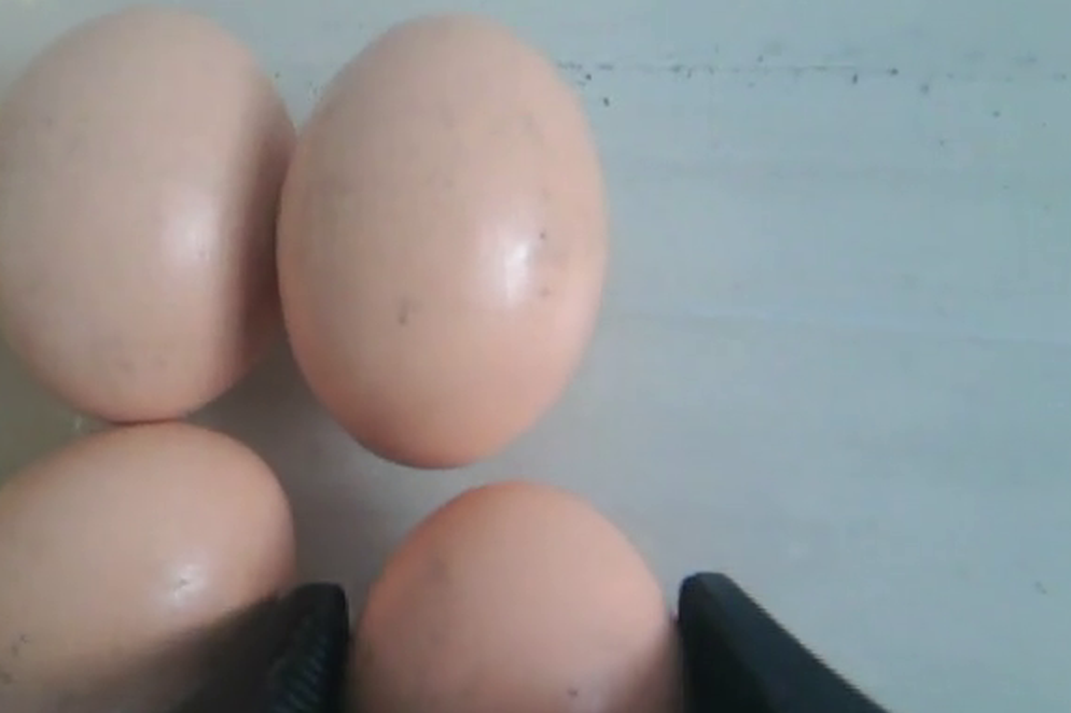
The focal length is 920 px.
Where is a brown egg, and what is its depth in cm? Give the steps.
Location: (441, 224)
Opposite edges: (278, 240), (605, 240)
Span in pixels = 605 - 278 = 327 px
Physical span ≈ 4.0 cm
Distance = focal length · physical span / span in pixels = 920 · 4.0 / 327 = 11.3 cm
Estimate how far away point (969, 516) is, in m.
0.132
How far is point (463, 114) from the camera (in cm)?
10.5
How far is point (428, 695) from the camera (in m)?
0.095
